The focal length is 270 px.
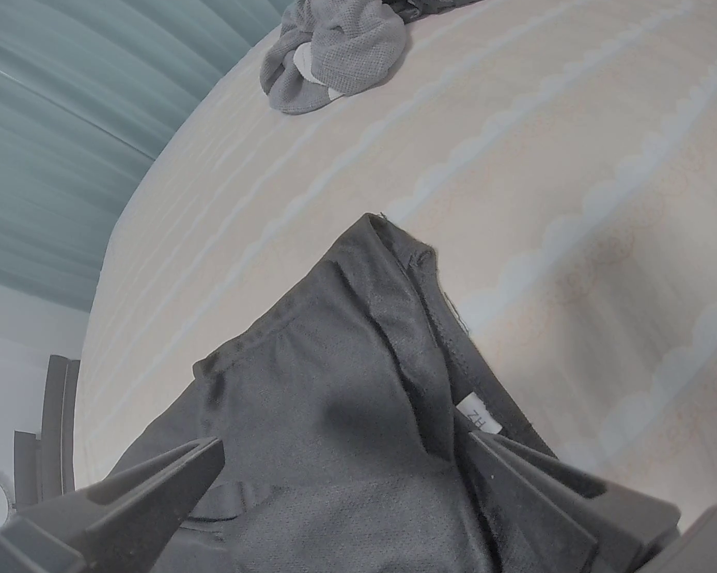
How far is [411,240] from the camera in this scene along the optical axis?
0.469ft

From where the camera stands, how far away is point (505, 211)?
127 millimetres

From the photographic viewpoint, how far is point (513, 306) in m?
0.11

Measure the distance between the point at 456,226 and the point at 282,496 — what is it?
17.5cm

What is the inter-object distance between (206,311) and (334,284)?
160 millimetres

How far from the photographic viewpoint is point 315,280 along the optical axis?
16.1 centimetres

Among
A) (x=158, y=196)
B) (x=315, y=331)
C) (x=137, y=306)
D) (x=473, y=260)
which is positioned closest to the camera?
(x=473, y=260)

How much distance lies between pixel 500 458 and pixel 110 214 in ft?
6.72

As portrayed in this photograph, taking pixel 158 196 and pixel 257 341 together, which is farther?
pixel 158 196

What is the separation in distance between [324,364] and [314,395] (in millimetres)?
18

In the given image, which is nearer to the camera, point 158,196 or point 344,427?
point 344,427

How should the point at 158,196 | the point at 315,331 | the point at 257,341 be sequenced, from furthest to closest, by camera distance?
the point at 158,196, the point at 257,341, the point at 315,331

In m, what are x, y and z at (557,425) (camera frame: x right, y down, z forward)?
(0.081, 0.054, 0.085)

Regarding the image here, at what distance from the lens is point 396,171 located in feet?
0.57

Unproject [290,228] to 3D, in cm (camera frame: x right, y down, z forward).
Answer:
(-5.4, -4.6, 20.8)

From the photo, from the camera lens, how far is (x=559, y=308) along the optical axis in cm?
10.1

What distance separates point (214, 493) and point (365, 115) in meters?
0.34

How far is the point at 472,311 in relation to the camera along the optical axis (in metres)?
0.12

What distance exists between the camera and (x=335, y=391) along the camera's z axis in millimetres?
130

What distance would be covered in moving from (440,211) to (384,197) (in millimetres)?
41

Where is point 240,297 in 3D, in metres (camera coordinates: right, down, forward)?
(-0.099, 0.008, 0.213)

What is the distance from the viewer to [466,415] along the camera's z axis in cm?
10.3

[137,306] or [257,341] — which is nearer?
[257,341]
